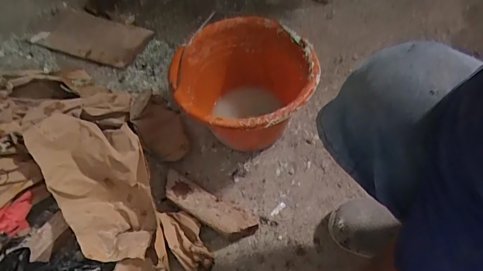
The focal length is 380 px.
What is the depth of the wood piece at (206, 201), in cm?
67.8
